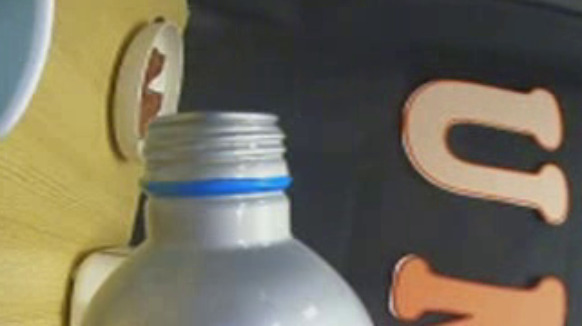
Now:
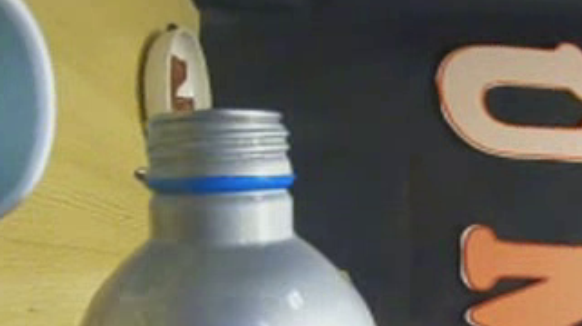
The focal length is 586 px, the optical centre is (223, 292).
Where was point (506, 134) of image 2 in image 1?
[461, 171]
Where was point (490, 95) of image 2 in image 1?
[453, 130]
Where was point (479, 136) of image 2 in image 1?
[434, 170]
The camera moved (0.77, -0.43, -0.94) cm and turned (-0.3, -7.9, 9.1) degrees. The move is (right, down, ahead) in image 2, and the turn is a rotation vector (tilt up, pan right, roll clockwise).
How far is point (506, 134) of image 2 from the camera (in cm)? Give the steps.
In image 1: (461, 171)
Lens distortion: too large to triangulate
Estimated depth ≈ 72.4 cm
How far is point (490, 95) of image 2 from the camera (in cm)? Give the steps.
In image 1: (453, 130)
Lens distortion: too large to triangulate
Estimated depth ≈ 72.6 cm
